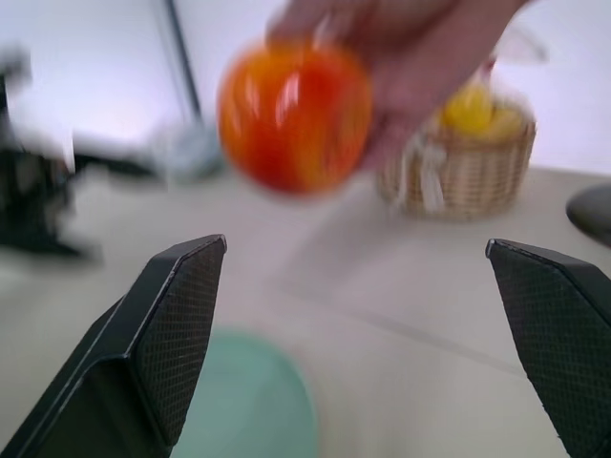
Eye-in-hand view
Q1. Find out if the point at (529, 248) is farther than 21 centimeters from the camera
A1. nope

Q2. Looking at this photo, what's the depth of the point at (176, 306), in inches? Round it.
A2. 3 inches

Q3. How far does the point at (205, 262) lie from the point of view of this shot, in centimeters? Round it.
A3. 9 centimeters

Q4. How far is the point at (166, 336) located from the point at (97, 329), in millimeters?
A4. 11 millimeters

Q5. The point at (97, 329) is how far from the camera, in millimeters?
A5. 61 millimeters

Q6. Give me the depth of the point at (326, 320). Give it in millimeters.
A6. 374 millimeters

